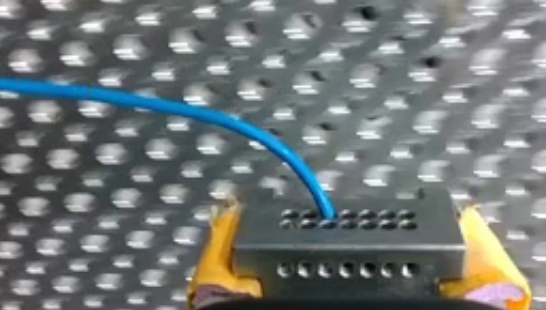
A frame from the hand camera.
So which is further, the point at [52, 48] or the connector at [348, 270]? the point at [52, 48]
Where along the depth axis is the point at [88, 272], counting from the camera in mm? Roughly is fine. Spell it out. two hundred eighty-four millimetres
I need the actual distance from the connector at [348, 270] to the point at [374, 148], not the on-screen one. I need it in mm. Roughly is fine. Spell it out. one hundred eleven millimetres
So how far away from us is the point at [436, 291] in this picture in mm? Roughly is fine. Spell it out. one hundred twenty-two millimetres
